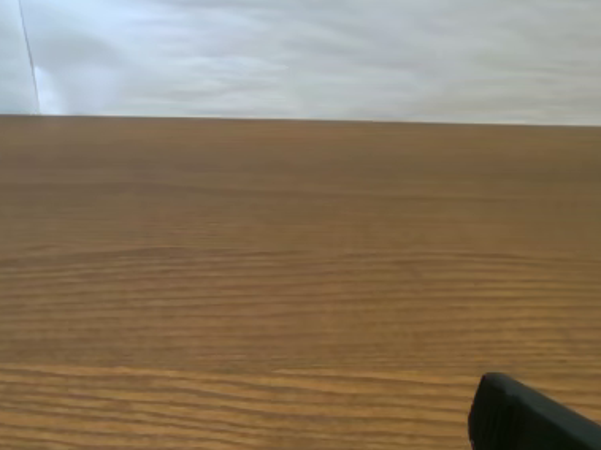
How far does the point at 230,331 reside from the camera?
334mm

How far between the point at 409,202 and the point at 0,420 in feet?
1.22

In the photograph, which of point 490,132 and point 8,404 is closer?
point 8,404

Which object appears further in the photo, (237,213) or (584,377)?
(237,213)

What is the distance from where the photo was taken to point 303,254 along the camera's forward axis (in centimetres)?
41.1

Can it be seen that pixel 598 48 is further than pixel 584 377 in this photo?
Yes

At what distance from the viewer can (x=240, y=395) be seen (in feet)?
0.97

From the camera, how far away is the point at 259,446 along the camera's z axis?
0.27m

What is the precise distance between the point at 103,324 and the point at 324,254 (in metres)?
0.18

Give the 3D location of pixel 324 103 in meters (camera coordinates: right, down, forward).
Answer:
(0.025, -0.140, 0.616)

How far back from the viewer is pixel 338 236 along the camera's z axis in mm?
434

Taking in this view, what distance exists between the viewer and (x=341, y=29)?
0.57m

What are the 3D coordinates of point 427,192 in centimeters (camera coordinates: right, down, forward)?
(11.5, -3.0, 50.7)

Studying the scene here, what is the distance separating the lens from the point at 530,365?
0.34 meters

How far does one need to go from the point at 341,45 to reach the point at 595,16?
26.0 cm

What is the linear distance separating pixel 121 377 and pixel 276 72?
40.3 cm

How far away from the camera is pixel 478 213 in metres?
0.49

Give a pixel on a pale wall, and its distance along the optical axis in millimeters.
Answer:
(348, 29), 571 millimeters
